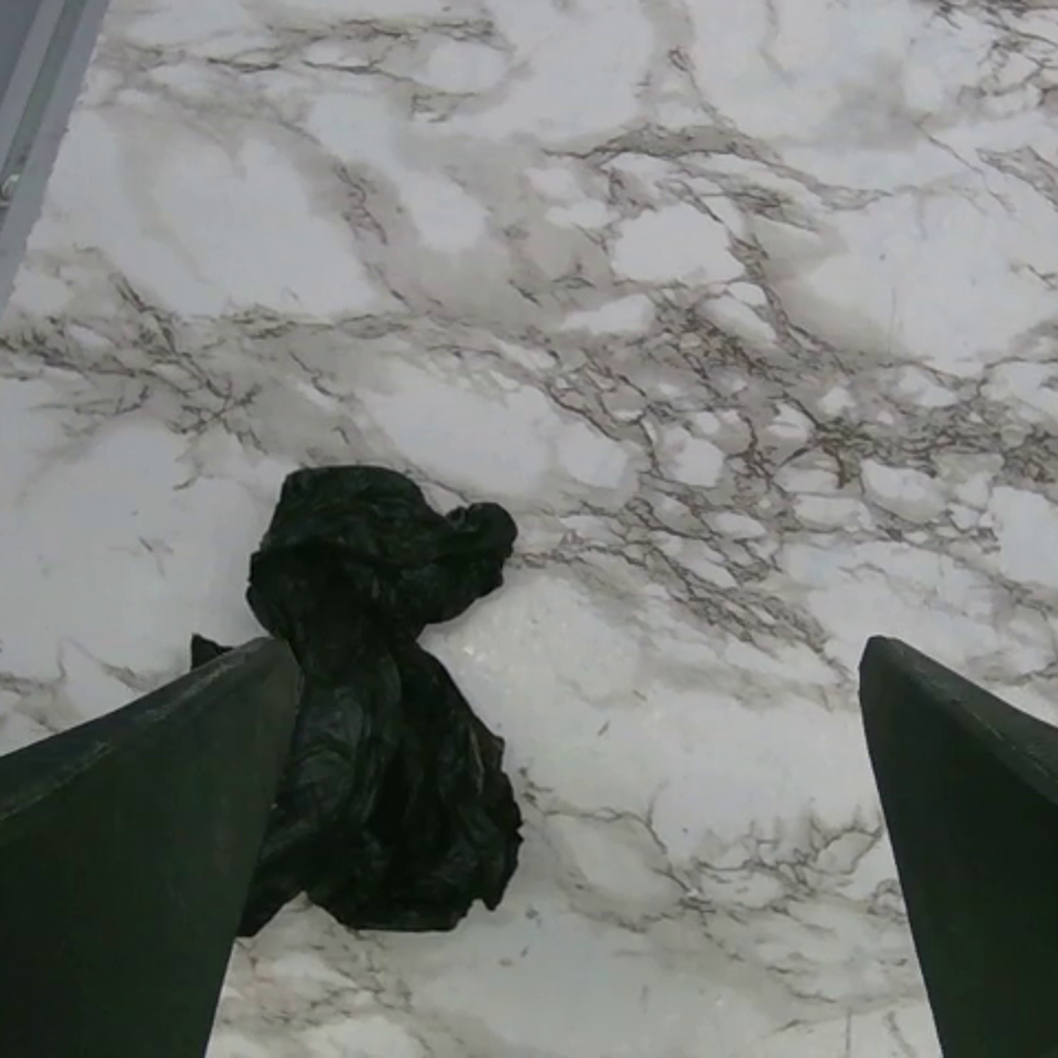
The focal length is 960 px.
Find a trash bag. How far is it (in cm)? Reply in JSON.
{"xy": [395, 816], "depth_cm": 30.5}
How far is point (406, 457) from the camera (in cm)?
39.2
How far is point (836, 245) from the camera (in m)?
0.431
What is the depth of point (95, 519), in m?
0.374
